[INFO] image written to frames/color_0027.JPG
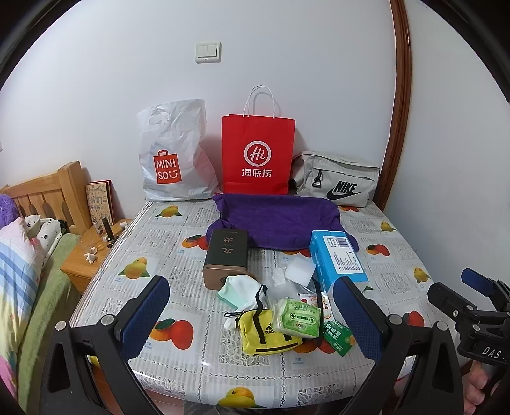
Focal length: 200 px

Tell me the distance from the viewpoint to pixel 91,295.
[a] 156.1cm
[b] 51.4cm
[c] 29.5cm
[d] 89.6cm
c
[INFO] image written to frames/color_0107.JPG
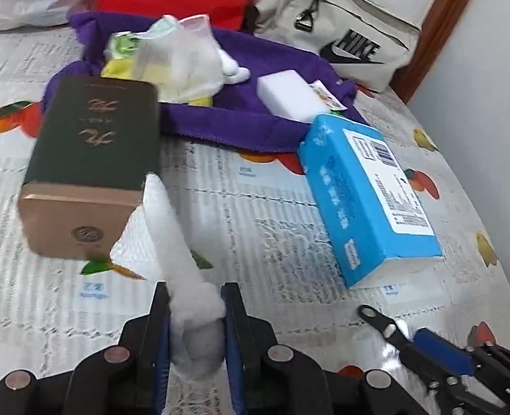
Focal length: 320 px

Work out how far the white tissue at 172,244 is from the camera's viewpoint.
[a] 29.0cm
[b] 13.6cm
b
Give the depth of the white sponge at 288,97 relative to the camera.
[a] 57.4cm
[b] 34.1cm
b
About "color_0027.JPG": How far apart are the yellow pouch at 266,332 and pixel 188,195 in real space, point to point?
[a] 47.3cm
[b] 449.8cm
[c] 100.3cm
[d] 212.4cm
a
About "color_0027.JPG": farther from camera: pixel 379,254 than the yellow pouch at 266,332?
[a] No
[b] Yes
b
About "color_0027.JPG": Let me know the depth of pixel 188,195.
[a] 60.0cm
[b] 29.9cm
a
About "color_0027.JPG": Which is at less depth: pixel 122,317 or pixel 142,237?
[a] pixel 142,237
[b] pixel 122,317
b
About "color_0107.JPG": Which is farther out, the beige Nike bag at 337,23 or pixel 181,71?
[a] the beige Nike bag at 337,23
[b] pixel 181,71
a
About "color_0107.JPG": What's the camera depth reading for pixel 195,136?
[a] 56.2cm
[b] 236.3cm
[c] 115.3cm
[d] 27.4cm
d
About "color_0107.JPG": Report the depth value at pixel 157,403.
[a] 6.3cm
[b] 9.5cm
a
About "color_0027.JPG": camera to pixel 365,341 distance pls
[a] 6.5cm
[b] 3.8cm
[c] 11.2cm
a
